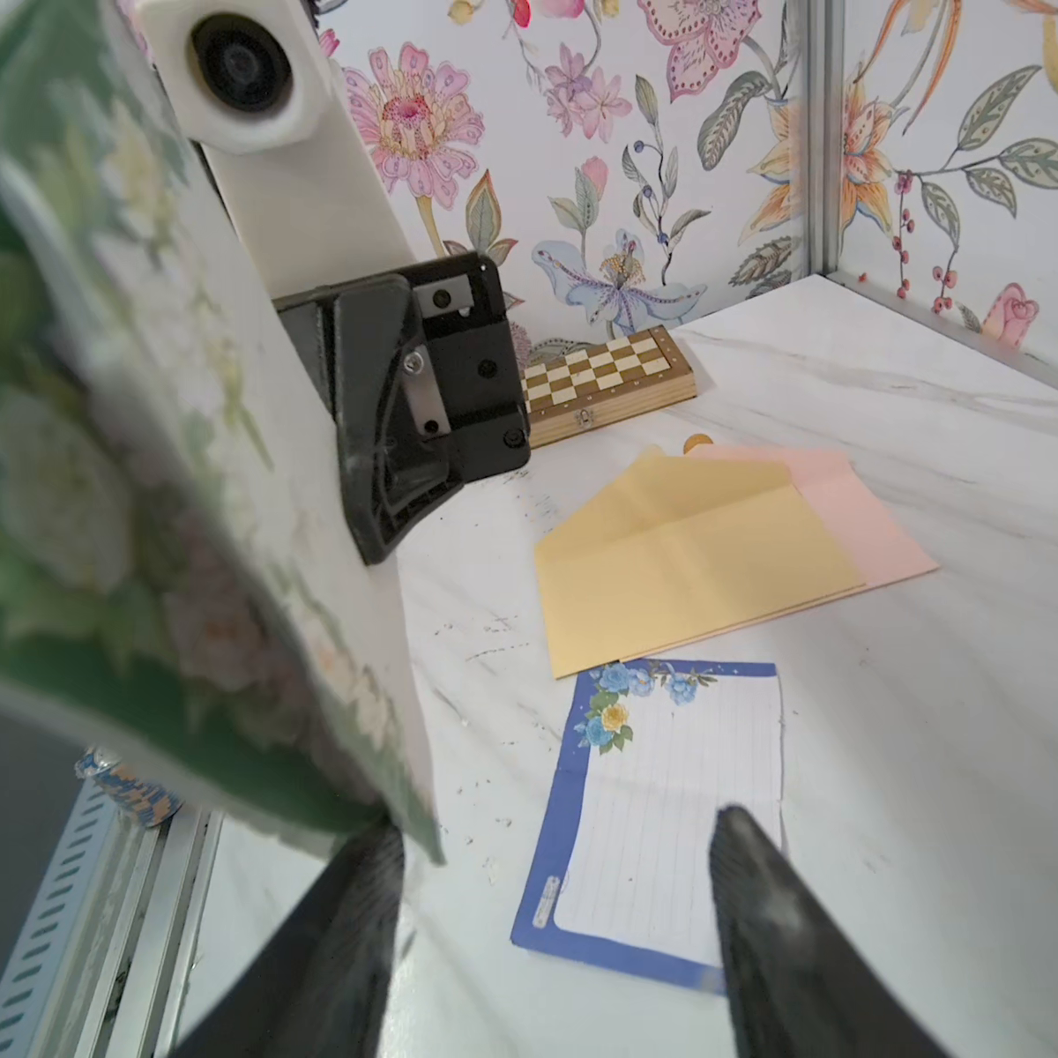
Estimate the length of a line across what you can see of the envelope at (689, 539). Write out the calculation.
Actual span ≈ 22.1 cm
Edge pixels: (539, 584), (808, 504)
Span in pixels = √((808 - 539)² + (584 - 504)²) = 281 px
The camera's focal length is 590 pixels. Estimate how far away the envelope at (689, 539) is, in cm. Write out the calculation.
Distance = focal length × actual span / span in pixels = 590 × 22.1 / 281 = 46.4 cm
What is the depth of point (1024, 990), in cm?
23.8
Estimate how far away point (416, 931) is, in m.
0.315
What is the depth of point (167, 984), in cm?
33.0
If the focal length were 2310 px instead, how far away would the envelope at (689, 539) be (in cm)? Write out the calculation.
Distance = focal length × actual span / span in pixels = 2310 × 22.1 / 281 = 181.7 cm
